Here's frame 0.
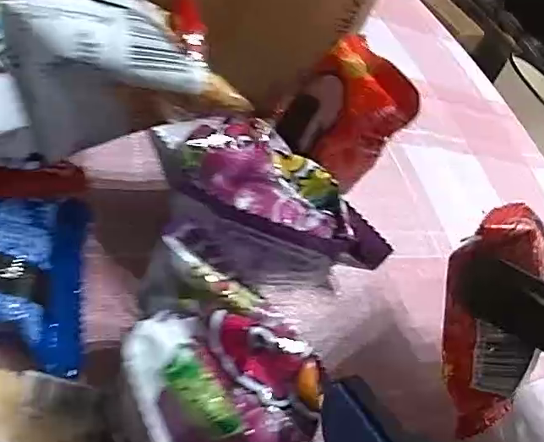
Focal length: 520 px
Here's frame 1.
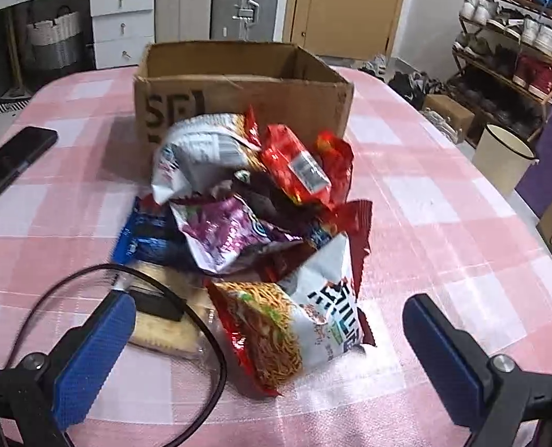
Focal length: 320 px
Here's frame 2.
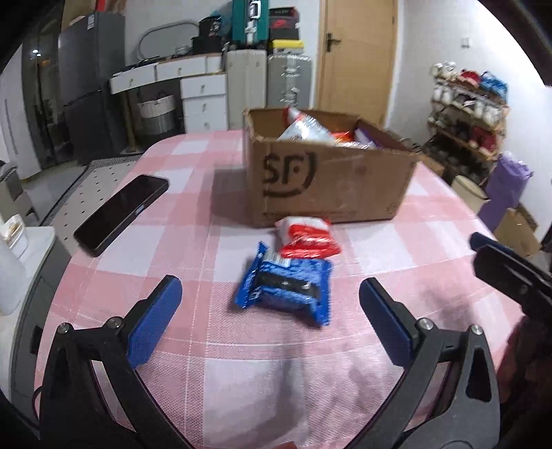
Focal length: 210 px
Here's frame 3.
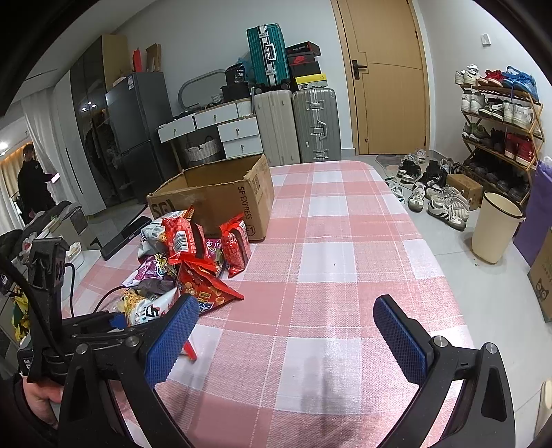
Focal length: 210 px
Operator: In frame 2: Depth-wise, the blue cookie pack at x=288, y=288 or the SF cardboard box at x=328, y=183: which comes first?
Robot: blue cookie pack
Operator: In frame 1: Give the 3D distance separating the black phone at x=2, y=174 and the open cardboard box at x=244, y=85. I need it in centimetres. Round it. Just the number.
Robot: 29
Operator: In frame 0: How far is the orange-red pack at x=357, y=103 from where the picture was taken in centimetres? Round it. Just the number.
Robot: 20
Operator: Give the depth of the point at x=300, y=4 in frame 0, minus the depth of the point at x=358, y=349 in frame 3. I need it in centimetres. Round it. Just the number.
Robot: 3
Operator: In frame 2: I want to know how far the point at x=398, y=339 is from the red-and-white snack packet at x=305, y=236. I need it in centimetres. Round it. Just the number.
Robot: 13
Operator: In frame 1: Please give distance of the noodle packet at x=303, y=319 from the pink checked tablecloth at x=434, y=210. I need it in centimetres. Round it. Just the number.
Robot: 24
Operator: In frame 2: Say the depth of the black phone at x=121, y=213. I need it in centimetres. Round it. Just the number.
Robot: 24
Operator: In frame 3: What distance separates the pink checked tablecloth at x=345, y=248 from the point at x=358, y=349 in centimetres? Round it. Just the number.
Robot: 15
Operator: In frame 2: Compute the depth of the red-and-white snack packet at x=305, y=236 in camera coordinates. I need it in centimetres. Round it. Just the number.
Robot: 19
